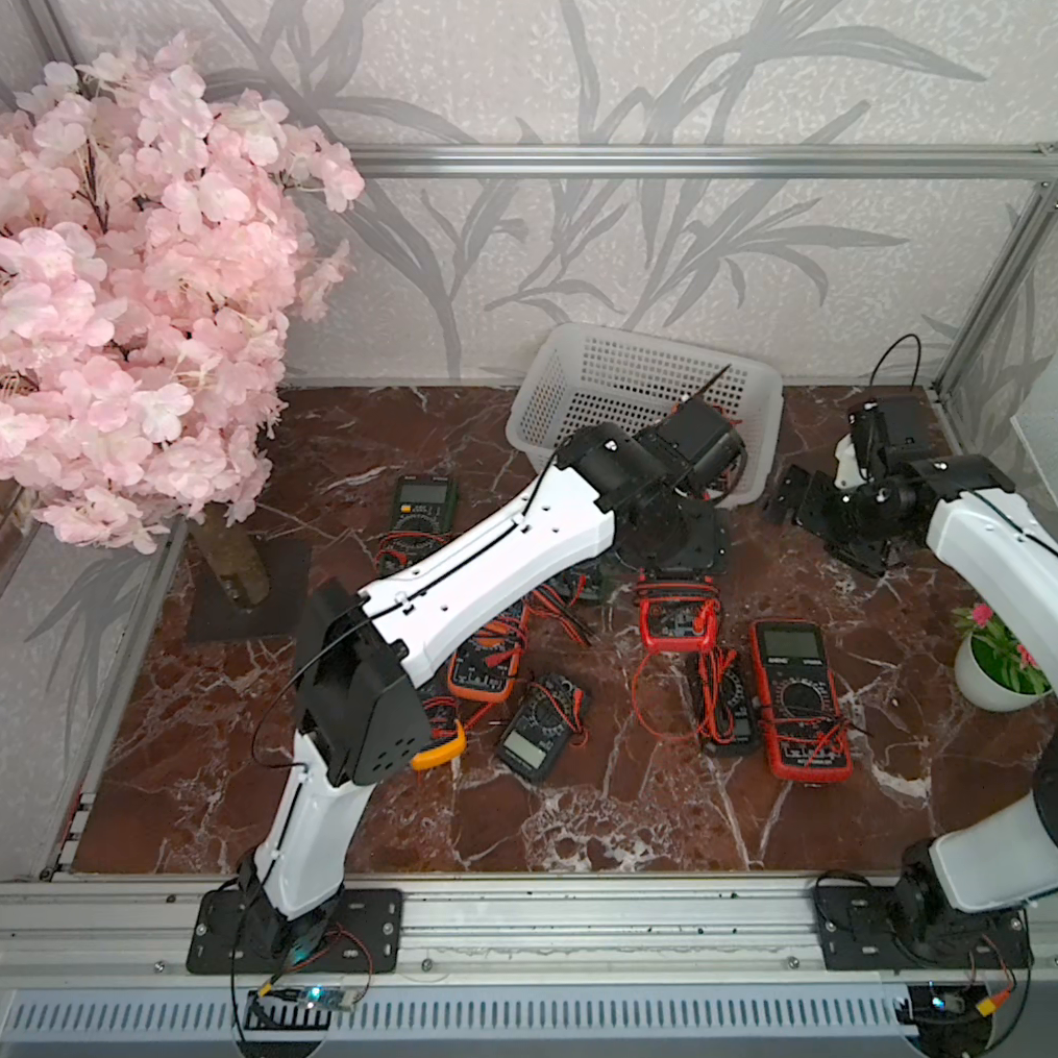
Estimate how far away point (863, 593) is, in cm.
99.7
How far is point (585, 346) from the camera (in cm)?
117.8
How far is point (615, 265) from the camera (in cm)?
111.3
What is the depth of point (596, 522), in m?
0.54
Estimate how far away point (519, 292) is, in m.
1.15
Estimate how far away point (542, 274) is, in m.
1.13
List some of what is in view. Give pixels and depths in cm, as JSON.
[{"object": "tree trunk base plate", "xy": [284, 608], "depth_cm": 97.7}]
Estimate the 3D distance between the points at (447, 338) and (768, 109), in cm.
56.1
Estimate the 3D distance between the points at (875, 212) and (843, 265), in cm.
8.9
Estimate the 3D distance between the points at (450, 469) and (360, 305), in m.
0.29
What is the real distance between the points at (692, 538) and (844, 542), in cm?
17.0
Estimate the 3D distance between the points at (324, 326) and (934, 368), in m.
0.98
